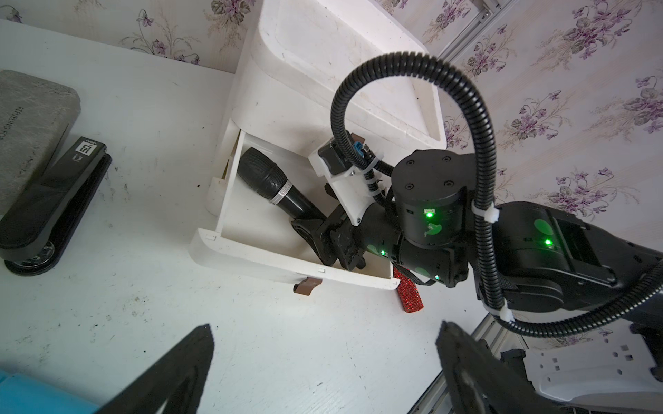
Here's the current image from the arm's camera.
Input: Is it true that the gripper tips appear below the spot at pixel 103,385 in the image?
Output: No
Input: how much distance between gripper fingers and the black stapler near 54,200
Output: Roughly 31.1 centimeters
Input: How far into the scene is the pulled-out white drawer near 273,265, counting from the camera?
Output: Roughly 20.5 centimeters
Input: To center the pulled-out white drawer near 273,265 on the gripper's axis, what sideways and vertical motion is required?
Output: 4.8 centimeters to the left, then 5.0 centimeters down
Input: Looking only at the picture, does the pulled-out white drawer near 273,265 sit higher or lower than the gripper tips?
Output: Higher
